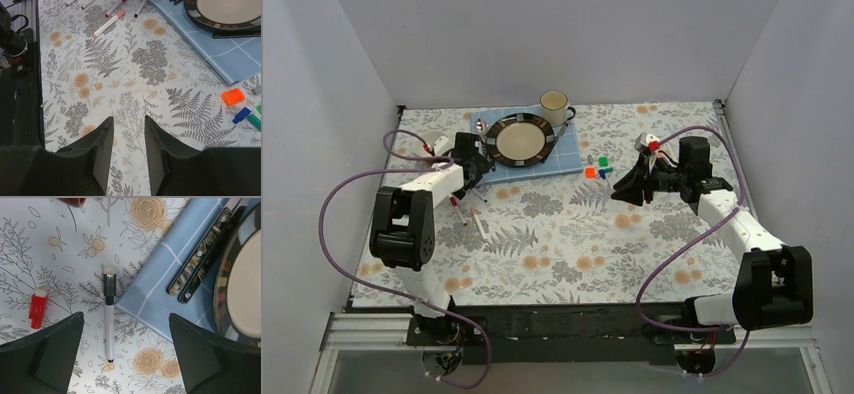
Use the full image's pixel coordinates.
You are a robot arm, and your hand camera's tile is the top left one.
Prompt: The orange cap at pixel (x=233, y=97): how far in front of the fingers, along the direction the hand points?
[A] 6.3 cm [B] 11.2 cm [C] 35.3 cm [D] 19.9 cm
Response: [B]

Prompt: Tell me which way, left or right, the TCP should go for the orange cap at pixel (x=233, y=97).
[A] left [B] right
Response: [B]

